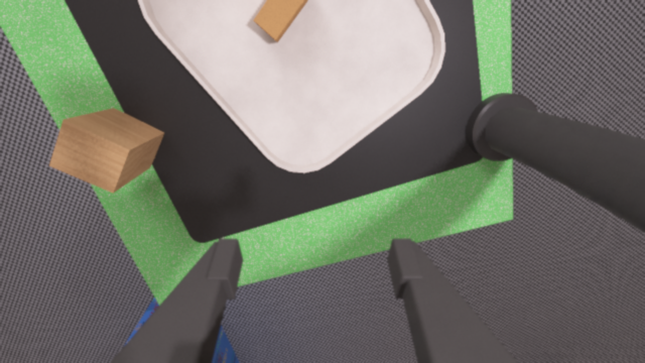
So is the box at column 278, row 16 left of the fingers, or right of them?
Answer: left
The box at column 278, row 16: how far in front of the fingers, along the direction the hand points?
Answer: ~278 millimeters
How far are the pincers' tips from the block at column 105, row 148?
Answer: ~289 millimeters
Must the jaws be moved left so they line up with the tray at column 306, row 70?
Answer: yes
Is the point at column 376, row 173 right of the gripper or left of it?
Answer: right
